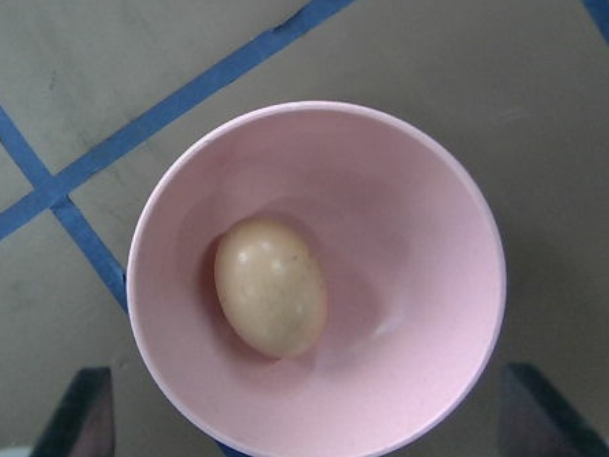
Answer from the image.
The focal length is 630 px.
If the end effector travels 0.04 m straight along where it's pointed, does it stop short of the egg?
Yes.
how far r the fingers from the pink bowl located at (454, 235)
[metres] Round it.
0.10 m.
